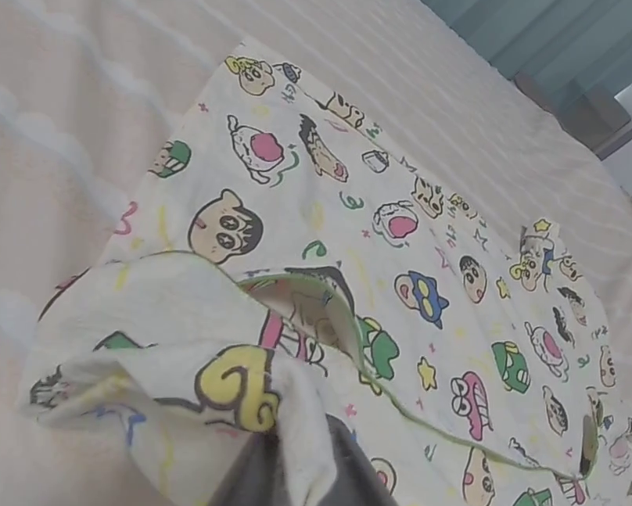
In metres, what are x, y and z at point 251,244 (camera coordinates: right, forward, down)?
(-0.035, 0.219, -0.004)

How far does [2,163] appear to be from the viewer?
6.07 inches

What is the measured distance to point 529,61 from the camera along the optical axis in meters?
1.462

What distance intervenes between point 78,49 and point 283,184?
157 mm

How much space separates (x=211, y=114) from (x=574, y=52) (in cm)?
176.2

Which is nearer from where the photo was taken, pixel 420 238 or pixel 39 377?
pixel 39 377

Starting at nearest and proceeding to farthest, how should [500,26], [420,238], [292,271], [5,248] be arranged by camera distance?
[5,248] < [292,271] < [420,238] < [500,26]

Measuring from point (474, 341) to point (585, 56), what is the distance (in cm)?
169.9

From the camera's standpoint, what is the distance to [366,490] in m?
0.070

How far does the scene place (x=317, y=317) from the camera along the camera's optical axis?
21.3cm

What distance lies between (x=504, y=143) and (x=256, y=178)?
2.070 ft

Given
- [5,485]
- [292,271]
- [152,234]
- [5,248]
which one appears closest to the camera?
[5,485]

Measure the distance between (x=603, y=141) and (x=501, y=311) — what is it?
4.471 feet

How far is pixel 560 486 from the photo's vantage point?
27.5 cm

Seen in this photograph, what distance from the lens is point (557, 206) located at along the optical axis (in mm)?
678

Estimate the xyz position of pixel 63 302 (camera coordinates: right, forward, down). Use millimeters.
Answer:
(-92, 133, 20)

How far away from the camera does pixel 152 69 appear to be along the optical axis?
0.798 ft

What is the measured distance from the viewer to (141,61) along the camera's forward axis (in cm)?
24.0

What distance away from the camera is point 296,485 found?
7.3 cm

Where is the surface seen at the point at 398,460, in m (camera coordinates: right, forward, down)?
(0.043, 0.202, 0.109)

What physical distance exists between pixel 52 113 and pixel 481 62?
121.2 cm

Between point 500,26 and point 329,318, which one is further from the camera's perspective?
point 500,26

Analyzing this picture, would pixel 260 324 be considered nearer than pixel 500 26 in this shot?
Yes
